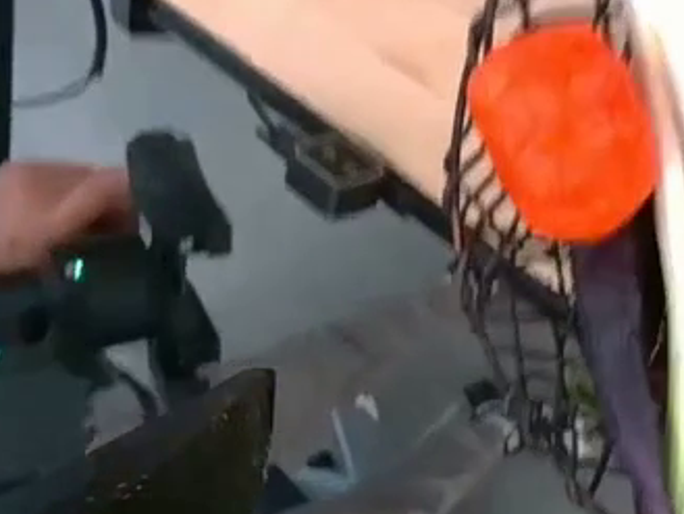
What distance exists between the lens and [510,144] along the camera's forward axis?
227 millimetres

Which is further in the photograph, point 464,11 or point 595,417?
point 464,11

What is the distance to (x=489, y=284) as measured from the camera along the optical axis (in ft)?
0.95

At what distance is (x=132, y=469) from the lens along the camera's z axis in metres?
0.07

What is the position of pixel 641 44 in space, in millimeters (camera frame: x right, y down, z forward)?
(102, -73, 220)

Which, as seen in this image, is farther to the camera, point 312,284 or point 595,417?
point 312,284

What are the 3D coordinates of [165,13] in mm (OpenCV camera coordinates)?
(-127, -179, 528)

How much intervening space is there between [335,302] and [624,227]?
139.9 cm

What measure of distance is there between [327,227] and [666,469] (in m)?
1.39

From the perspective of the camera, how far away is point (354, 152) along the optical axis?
16.59 inches

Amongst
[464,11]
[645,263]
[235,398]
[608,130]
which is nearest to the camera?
[235,398]

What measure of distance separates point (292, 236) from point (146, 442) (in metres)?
1.61

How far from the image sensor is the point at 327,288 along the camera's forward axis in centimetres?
164.9

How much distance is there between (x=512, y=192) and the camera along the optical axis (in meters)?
0.24

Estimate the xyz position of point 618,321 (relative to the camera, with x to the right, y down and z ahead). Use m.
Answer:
(0.105, 0.025, 0.245)

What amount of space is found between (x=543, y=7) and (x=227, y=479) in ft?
1.02

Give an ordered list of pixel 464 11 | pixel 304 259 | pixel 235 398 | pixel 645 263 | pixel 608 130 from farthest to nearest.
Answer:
pixel 304 259 → pixel 464 11 → pixel 645 263 → pixel 608 130 → pixel 235 398

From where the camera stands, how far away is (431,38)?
38.0 cm

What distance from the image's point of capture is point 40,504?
6.6 cm

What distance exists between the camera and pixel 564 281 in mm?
320

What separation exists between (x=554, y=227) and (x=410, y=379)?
1332 millimetres

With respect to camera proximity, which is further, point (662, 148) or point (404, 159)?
point (404, 159)

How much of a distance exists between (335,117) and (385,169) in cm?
5.5
